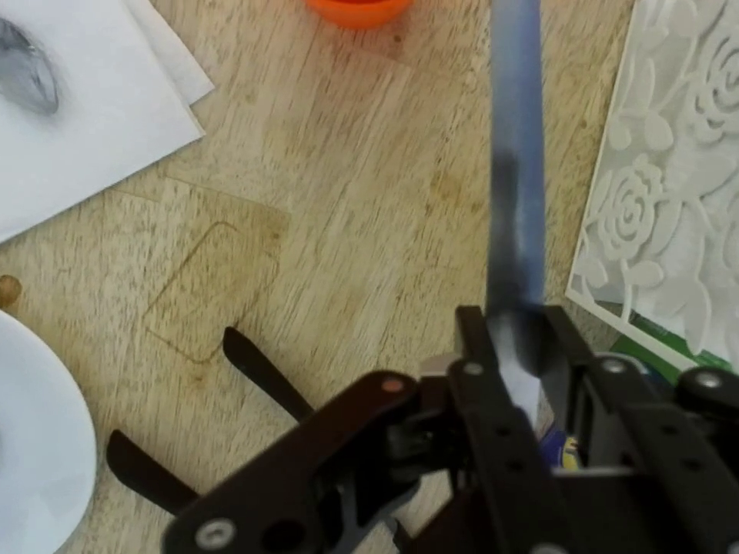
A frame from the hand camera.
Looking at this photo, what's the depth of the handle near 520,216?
16.0 cm
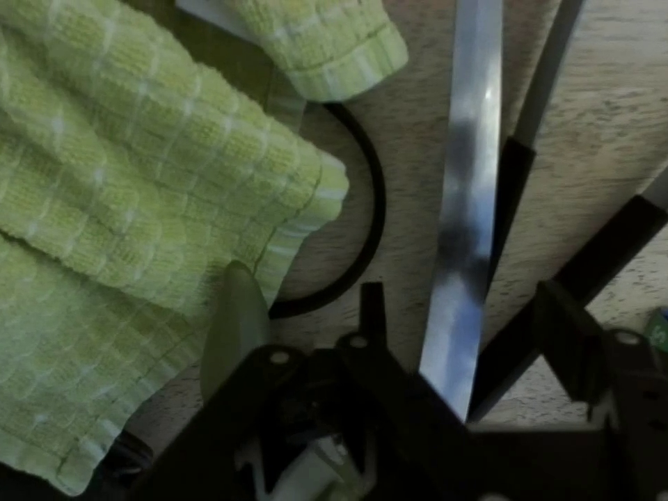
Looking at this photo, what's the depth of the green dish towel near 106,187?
13.3 cm
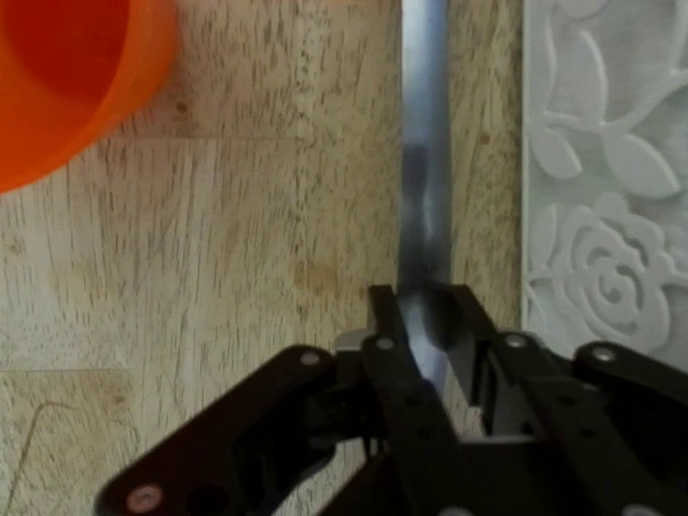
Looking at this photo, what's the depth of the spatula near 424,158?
16.6 cm
